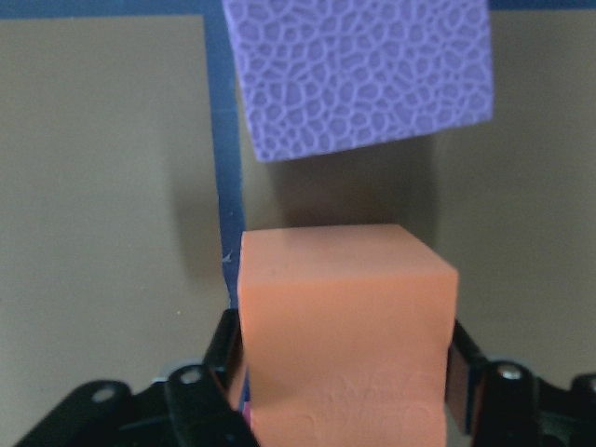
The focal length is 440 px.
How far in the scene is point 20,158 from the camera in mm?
162

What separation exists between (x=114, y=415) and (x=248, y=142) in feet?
0.338

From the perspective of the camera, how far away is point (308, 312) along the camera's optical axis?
0.394 feet

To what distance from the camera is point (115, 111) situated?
16.0cm

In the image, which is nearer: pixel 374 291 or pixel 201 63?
pixel 374 291

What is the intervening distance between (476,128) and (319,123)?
9.7cm

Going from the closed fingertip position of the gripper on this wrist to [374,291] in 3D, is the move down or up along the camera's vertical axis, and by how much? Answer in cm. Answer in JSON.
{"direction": "up", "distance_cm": 1.9}

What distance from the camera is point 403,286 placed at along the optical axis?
0.395 feet

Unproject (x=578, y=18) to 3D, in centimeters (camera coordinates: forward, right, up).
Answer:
(16.3, 10.3, 7.7)

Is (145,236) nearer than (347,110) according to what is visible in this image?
No

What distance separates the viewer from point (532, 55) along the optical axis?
0.166 m

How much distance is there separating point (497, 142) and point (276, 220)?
0.094m

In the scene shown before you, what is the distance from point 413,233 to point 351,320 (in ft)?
0.235

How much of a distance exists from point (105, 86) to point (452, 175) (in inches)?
5.36

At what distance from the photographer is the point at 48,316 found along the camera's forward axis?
0.589ft

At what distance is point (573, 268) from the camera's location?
192 millimetres

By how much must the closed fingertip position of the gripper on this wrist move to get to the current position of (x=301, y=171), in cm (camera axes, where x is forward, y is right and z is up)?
(1.2, -1.3, 5.8)

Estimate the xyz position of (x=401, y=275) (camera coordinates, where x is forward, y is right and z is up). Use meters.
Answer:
(0.120, 0.026, -0.015)

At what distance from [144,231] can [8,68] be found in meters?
0.074

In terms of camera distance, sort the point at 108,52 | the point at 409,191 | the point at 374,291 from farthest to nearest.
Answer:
1. the point at 409,191
2. the point at 108,52
3. the point at 374,291

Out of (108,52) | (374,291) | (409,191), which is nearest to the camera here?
(374,291)

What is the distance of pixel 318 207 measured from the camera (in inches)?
6.91

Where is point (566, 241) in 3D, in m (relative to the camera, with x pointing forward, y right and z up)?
(0.188, 0.113, -0.009)

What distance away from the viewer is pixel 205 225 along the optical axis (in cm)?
17.4

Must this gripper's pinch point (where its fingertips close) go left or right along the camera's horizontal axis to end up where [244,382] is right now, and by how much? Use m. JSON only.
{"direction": "left", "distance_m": 0.032}

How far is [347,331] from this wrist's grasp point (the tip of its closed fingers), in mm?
38

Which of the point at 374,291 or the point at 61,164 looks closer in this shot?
the point at 374,291
